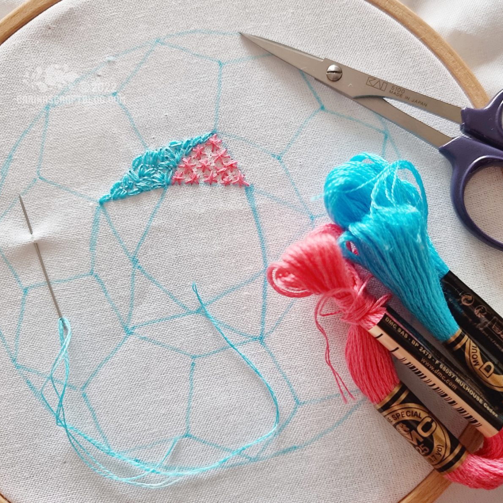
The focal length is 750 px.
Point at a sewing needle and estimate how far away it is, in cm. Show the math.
Location: (39, 259)
Endpoints: (19, 194), (60, 317)
Span in the image = √((60 - 19)² + (317 - 194)²) = 130 px
True span ≈ 3.8 cm
Distance = focal length · true span / span in the image = 750 · 3.8 / 130 = 21.9 cm
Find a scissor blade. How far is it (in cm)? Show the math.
Location: (354, 80)
Endpoints: (241, 34), (460, 117)
Span in the image = √((460 - 241)² + (117 - 34)²) = 234 px
True span ≈ 7.1 cm
Distance = focal length · true span / span in the image = 750 · 7.1 / 234 = 22.8 cm
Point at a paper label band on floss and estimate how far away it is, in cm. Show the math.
Location: (438, 373)
Endpoints: (381, 320), (500, 428)
Span in the image = √((500 - 381)² + (428 - 320)²) = 161 px
True span ≈ 4.5 cm
Distance = focal length · true span / span in the image = 750 · 4.5 / 161 = 21.0 cm
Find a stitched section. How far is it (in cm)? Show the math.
Location: (180, 168)
Endpoints: (99, 198), (232, 158)
Span in the image = √((232 - 99)² + (198 - 158)²) = 139 px
True span ≈ 4.2 cm
Distance = focal length · true span / span in the image = 750 · 4.2 / 139 = 22.7 cm
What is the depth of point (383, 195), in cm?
20.4
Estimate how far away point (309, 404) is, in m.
0.22
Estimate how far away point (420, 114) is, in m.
0.23
